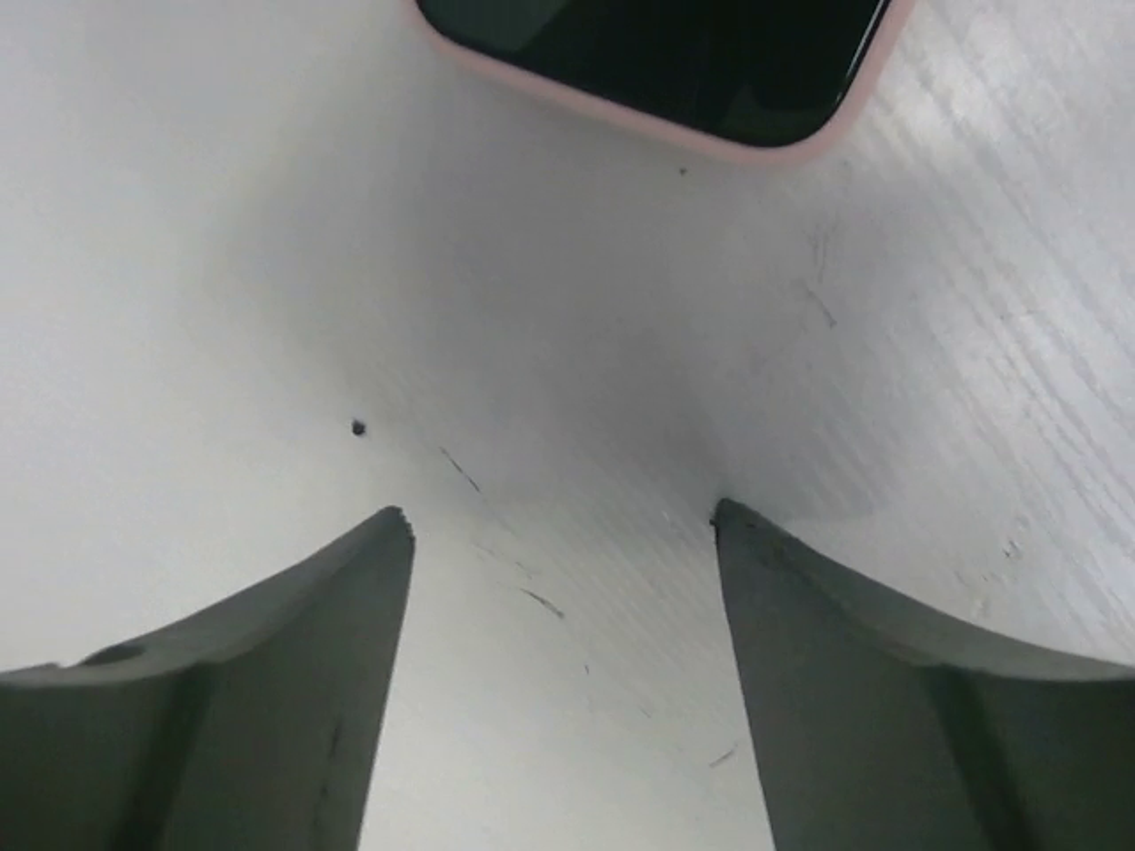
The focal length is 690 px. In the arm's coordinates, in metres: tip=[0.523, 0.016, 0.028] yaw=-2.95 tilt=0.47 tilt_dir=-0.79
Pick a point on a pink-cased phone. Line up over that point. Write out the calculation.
Pink-cased phone: at (589, 105)
Spot straight below the gripper: (576, 490)
Offset right in the picture ≈ 0.003 m
Offset up in the picture ≈ 0.080 m
Picture right, in the arm's axes = (cos(yaw), sin(yaw)) = (cos(-2.95), sin(-2.95)) = (-0.982, -0.190)
Picture up, in the arm's axes = (-sin(yaw), cos(yaw)) = (0.190, -0.982)
Move = offset right × picture right + offset up × picture up = 0.003 × (-0.982, -0.190) + 0.080 × (0.190, -0.982) = (0.012, -0.079) m
Target = tip + move = (0.523, 0.016) + (0.012, -0.079) = (0.535, -0.063) m
Distance to move = √(0.012² + (-0.079)²) = 0.080 m
Lined up to begin with (within 0.02 m)? 0.080 ≥ 0.02, so no
